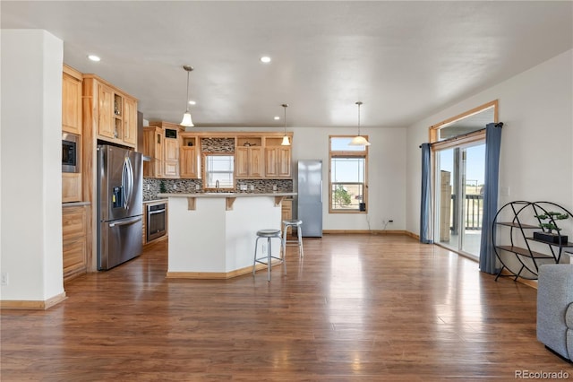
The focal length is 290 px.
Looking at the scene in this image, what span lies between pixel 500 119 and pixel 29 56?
5.79m

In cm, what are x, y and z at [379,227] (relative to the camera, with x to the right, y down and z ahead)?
(242, 95, 758)

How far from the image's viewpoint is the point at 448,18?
8.45ft

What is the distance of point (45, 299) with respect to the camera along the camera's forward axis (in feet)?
9.48

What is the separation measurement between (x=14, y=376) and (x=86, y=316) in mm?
868

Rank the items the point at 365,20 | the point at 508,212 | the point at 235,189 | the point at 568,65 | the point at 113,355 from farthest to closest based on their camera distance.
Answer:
1. the point at 235,189
2. the point at 508,212
3. the point at 568,65
4. the point at 365,20
5. the point at 113,355

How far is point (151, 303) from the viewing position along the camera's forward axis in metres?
3.02

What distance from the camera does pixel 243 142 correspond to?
24.4 ft

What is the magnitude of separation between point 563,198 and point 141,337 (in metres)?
4.50

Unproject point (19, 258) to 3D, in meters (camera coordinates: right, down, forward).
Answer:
(-2.66, 0.67, 2.88)

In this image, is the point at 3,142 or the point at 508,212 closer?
the point at 3,142

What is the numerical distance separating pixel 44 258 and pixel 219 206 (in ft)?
6.09

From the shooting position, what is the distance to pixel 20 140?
2.87 m

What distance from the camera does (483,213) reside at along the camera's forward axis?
13.9ft

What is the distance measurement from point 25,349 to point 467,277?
4.75 metres

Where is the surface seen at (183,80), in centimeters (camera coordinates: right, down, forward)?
(-150, -160, 420)

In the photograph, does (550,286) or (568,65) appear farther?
(568,65)

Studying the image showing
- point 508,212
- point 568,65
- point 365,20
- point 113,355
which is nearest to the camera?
point 113,355

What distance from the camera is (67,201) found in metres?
3.74

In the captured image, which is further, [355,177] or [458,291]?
[355,177]

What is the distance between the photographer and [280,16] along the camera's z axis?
257 centimetres

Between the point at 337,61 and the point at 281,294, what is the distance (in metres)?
2.81

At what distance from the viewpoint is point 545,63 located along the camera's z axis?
11.4ft
